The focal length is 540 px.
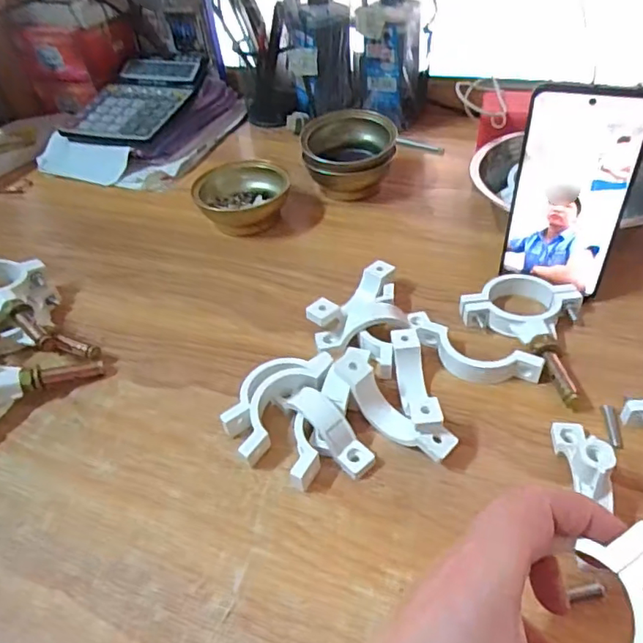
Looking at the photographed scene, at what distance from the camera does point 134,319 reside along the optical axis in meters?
0.461

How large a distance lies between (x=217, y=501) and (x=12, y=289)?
0.865 ft

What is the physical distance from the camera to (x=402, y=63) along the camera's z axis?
635 millimetres

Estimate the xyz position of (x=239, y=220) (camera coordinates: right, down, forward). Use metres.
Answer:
(-0.081, -0.100, 0.534)

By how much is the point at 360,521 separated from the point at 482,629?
14.7 cm

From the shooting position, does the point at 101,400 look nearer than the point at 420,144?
Yes

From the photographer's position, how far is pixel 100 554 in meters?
0.315

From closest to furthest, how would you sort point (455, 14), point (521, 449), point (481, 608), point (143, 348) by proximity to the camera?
point (481, 608) < point (521, 449) < point (143, 348) < point (455, 14)

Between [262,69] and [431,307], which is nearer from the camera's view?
[431,307]

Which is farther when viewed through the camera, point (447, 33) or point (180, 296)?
point (447, 33)

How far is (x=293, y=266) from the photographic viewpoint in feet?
1.660

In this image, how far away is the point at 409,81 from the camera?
2.142 feet

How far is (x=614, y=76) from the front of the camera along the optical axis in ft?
2.032

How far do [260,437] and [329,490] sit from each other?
0.054 metres

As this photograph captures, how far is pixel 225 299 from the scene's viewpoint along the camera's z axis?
477mm

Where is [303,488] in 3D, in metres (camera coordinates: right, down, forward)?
(-0.011, 0.102, 0.333)

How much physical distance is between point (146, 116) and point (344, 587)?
59.9 centimetres

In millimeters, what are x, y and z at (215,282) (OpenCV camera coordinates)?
(-97, -36, 497)

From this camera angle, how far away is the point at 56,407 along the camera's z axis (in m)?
0.403

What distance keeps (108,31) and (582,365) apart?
2.442 feet

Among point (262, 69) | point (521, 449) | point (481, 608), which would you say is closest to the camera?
point (481, 608)

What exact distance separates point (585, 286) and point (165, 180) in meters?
0.460

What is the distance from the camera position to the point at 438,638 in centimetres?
17.6
